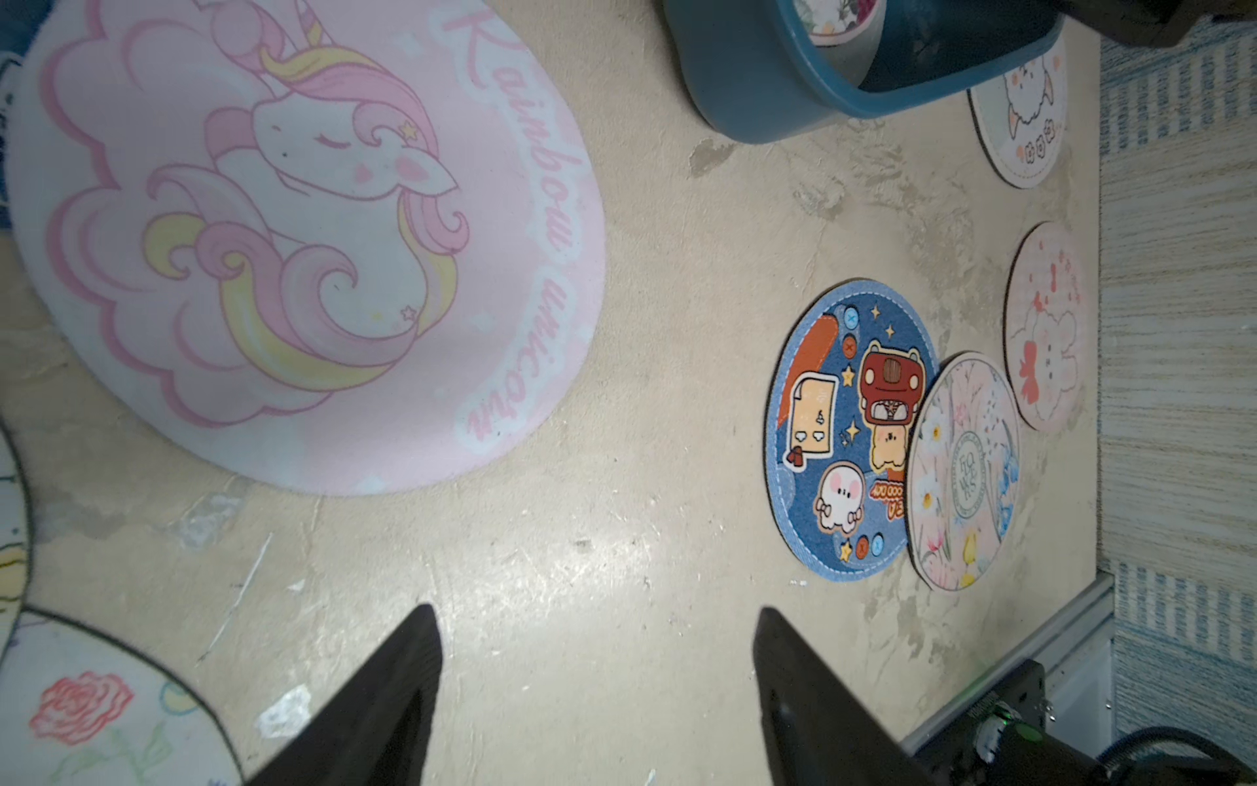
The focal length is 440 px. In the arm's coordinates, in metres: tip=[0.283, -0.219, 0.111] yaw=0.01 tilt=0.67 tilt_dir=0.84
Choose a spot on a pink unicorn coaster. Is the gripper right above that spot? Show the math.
Pink unicorn coaster: at (306, 238)
Going straight down, the gripper lands at: (506, 518)
Offset right in the picture ~ -0.066 m
Offset up in the picture ~ 0.096 m
Picture right, in the arm's axes = (cos(yaw), sin(yaw)) = (cos(0.01), sin(0.01)) = (1.000, 0.010)
Picture up, in the arm's axes = (-sin(yaw), cos(yaw)) = (-0.010, 1.000)
Move = offset right * picture right + offset up * picture up = -0.066 * (1.000, 0.010) + 0.096 * (-0.010, 1.000) = (-0.067, 0.095) m
Goal = tip + move = (0.283, -0.219) + (-0.067, 0.095) = (0.216, -0.124) m
Length of the move = sqrt((-0.067)**2 + 0.095**2) = 0.116 m
Lined up (within 0.02 m)? 0.116 >= 0.02, so no
